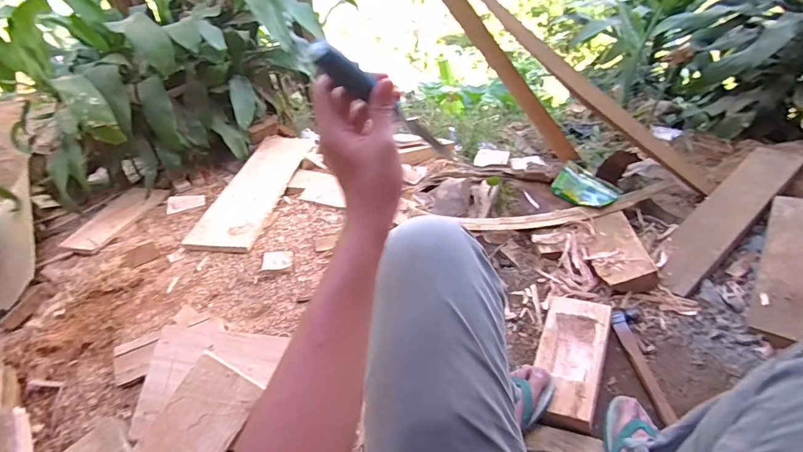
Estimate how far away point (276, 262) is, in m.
1.091
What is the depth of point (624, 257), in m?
1.030
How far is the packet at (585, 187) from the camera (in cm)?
123.7
